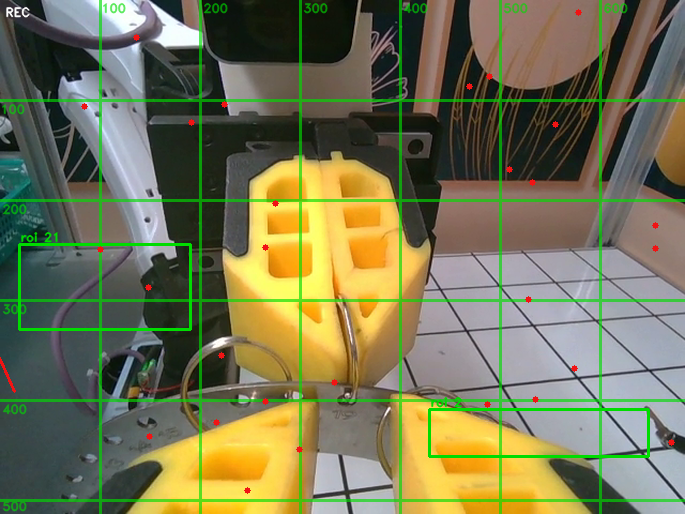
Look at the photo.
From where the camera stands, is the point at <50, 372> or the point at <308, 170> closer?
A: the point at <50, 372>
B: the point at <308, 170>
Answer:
B
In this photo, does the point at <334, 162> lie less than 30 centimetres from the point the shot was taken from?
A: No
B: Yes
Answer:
B
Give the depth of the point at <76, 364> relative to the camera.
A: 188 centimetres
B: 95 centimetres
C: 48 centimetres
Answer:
C
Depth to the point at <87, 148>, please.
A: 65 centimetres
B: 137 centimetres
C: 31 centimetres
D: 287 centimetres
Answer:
A
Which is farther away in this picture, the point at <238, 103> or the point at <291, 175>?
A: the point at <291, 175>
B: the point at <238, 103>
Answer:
B
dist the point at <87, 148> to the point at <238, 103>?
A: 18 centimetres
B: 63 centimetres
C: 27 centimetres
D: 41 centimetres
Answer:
B
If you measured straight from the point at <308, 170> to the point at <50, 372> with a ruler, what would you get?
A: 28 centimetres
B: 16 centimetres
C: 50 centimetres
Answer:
C
